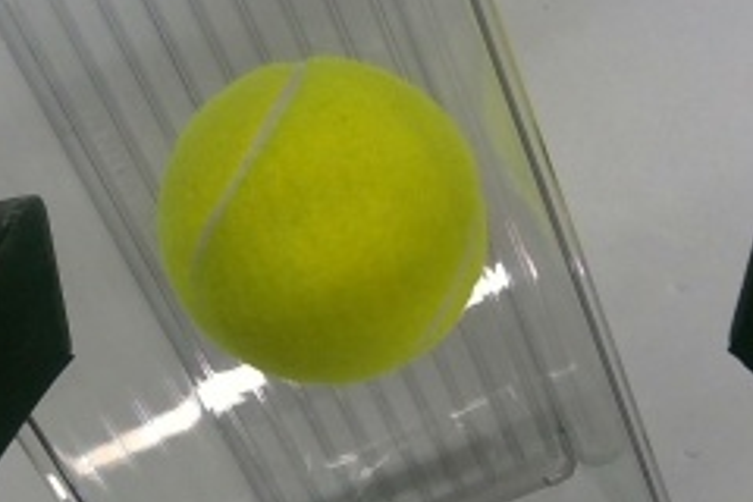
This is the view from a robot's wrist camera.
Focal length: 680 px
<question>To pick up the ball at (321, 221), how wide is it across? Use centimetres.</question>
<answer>Looks like 6.2 centimetres.</answer>
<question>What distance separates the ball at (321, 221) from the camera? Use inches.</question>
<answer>About 4.5 inches from the camera.</answer>
